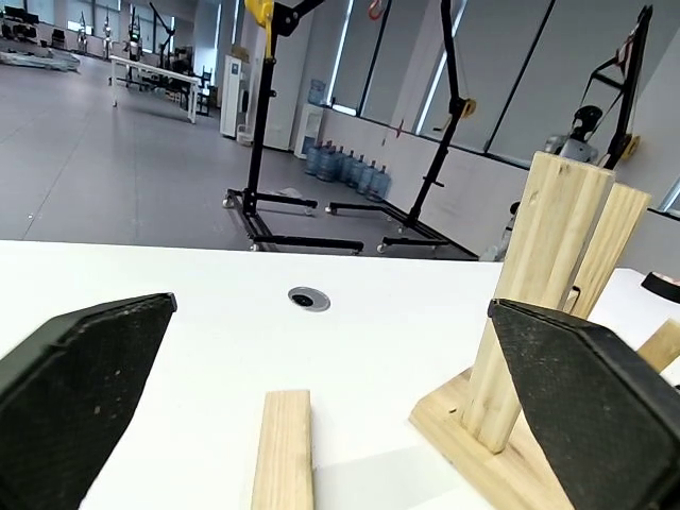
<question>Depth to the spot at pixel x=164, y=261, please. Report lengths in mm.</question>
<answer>409 millimeters</answer>
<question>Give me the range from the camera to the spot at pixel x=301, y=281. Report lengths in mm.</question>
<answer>462 millimeters</answer>
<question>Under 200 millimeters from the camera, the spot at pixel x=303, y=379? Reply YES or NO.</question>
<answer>NO</answer>
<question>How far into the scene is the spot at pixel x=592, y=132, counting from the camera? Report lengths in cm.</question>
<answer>173.2 centimeters</answer>
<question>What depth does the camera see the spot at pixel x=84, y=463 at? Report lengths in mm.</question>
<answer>63 millimeters</answer>
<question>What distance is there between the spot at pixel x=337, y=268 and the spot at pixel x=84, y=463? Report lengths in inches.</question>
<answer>18.6 inches</answer>
